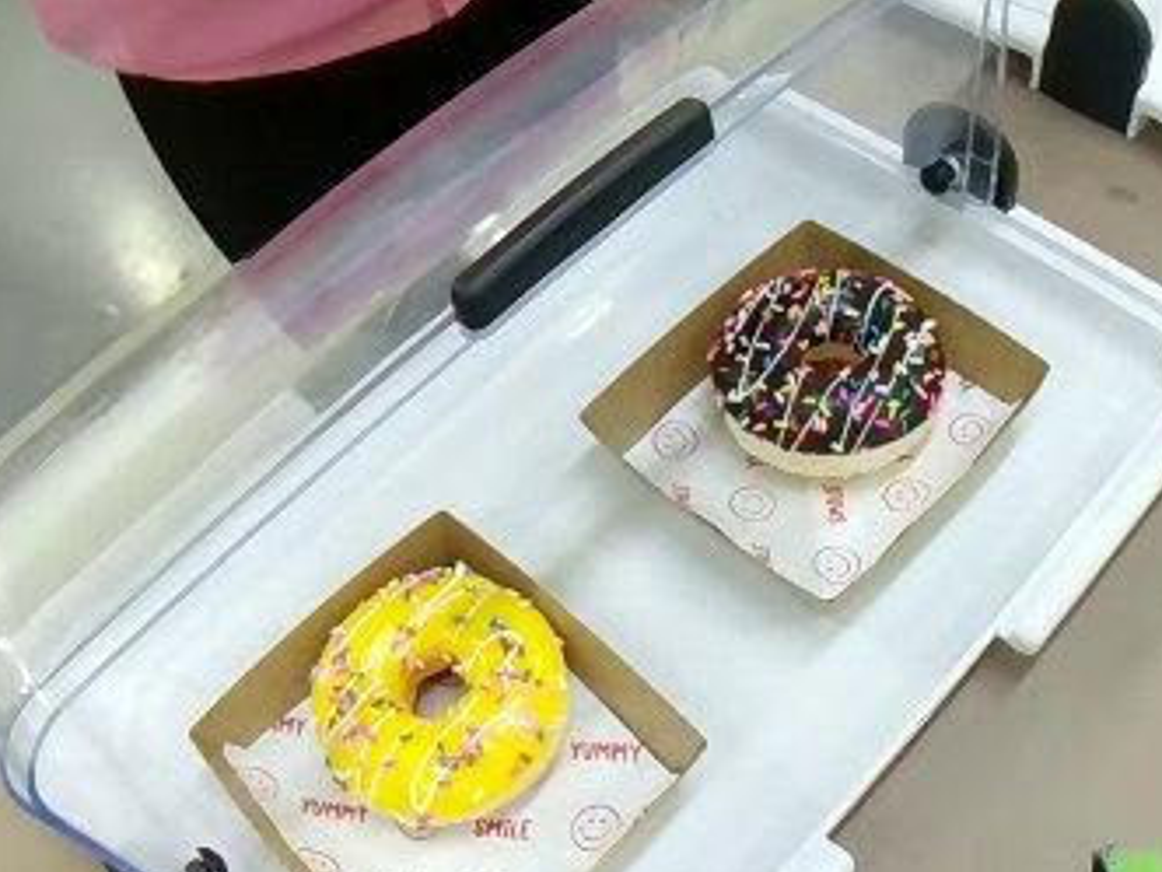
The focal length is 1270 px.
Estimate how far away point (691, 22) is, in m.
0.379
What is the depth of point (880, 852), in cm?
43.3
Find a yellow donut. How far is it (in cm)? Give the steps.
Position in the image: (470, 761)
Edge pixels: (322, 744), (559, 649)
Apparent span = sqrt((559 - 322)^2 + (744 - 649)^2) = 255 px
True span ≈ 9.2 cm
Depth = focal length * true span / apparent span = 1270 * 9.2 / 255 = 45.8 cm
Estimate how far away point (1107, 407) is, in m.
0.512
